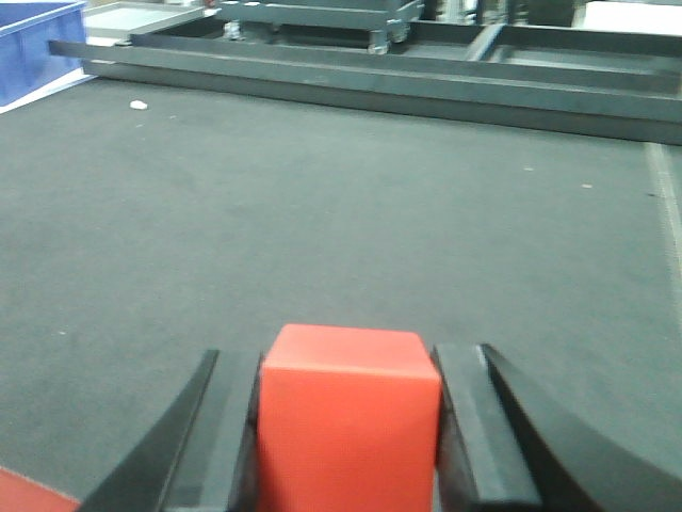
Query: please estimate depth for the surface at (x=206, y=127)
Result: about 103.4 cm
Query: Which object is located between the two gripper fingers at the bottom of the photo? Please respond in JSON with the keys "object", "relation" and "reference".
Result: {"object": "red block", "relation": "between", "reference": "gripper fingers"}
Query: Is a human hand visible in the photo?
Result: No, none is visible.
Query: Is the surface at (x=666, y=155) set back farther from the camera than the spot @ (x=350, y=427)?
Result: yes
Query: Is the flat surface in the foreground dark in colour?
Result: Yes, the flat surface is dark.
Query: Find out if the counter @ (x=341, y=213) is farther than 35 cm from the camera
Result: yes
